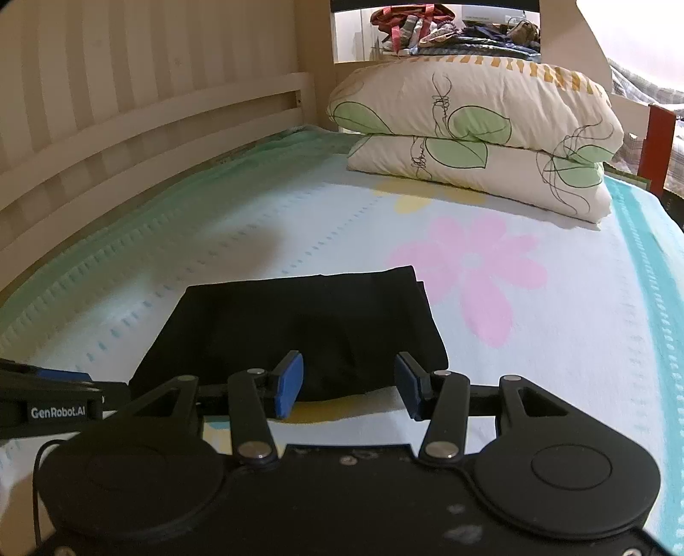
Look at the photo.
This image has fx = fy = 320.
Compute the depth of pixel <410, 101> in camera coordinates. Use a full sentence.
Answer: The photo places pixel <410, 101> at a depth of 22.2 inches.
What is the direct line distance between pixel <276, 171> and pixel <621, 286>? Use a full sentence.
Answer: Measured in 3D, the distance from pixel <276, 171> to pixel <621, 286> is 31.8 inches.
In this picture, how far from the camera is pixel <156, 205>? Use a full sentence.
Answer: In this image, the depth of pixel <156, 205> is roughly 25.6 inches.
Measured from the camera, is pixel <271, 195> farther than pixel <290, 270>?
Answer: yes
